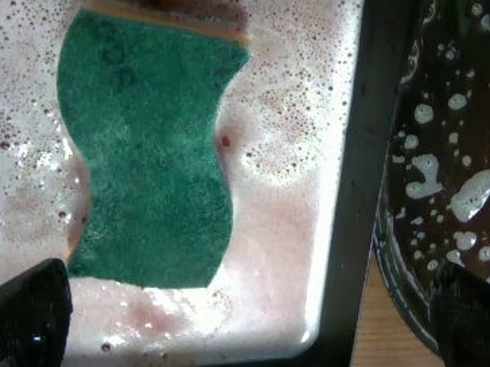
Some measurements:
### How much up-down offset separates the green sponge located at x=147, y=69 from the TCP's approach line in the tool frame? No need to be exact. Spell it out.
Up: two centimetres

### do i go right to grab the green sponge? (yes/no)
No

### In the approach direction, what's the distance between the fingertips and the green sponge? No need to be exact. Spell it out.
Nine centimetres

